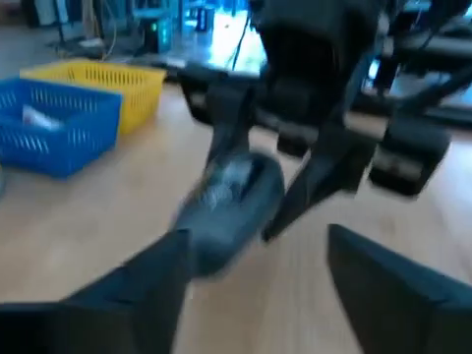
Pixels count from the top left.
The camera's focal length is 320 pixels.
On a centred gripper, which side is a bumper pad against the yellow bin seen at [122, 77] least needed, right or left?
right
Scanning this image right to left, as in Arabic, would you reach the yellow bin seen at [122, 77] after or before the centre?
after
